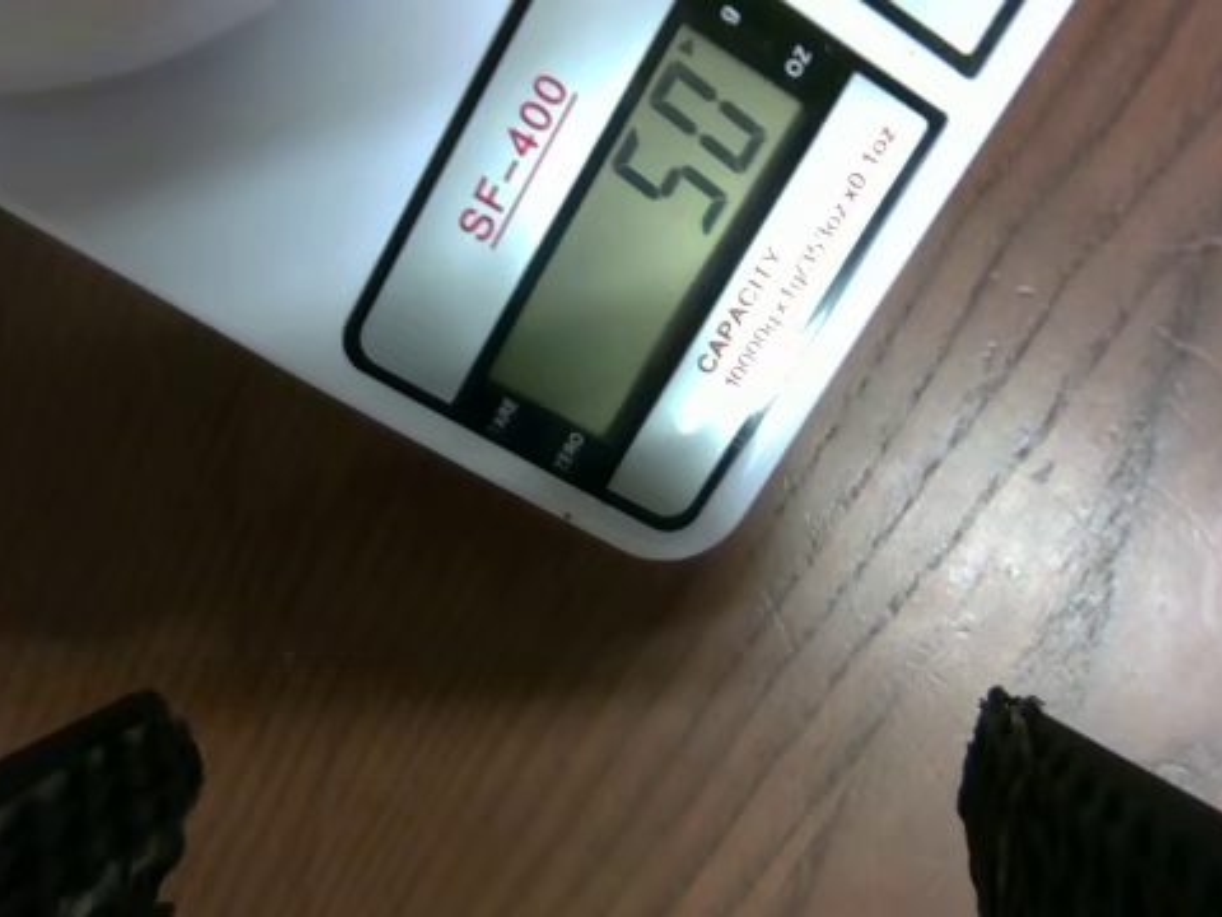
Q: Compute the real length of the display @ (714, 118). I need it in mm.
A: Approx. 53 mm
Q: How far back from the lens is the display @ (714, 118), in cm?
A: Approx. 11.0 cm
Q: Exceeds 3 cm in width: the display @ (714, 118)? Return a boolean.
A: False
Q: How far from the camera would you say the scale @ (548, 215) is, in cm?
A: Approx. 11.1 cm
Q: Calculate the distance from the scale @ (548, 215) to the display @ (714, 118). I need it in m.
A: Approx. 0.025 m
